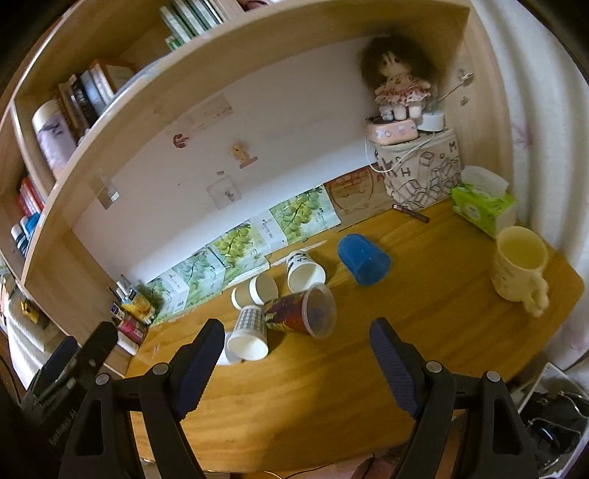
Comparing the spot at (120, 320) and the spot at (138, 135), the more distant object is the spot at (120, 320).
Taking the spot at (411, 397) as the reference, the spot at (473, 154) is farther away by 11.6 inches.
The spot at (202, 376) lies at roughly 3.2 inches from the camera.
Comparing the spot at (194, 363) with the spot at (208, 384), the nearer to the camera is the spot at (194, 363).
Straight-line distance, the spot at (120, 320) to the spot at (202, 376): 28.0 inches.
Taking depth into account, the spot at (208, 384) and the spot at (138, 135) are 23.6 inches apart.
Taking depth into account, the spot at (473, 154) and the spot at (411, 397) are 21.3 inches apart.
